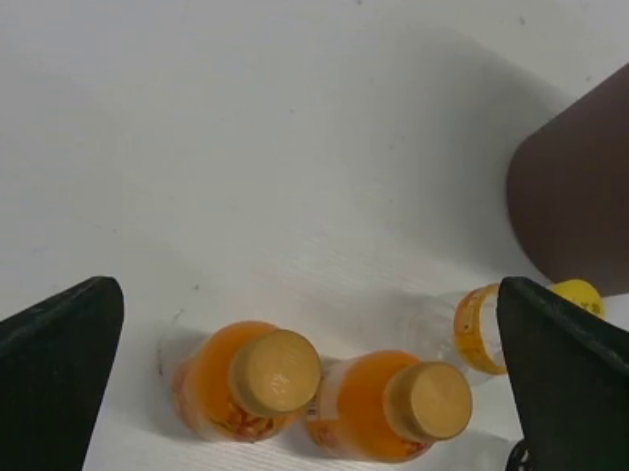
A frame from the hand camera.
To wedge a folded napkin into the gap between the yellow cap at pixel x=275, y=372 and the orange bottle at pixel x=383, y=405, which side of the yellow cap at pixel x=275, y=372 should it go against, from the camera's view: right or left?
right

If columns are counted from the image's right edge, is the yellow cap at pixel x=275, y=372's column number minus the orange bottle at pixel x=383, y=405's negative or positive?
positive

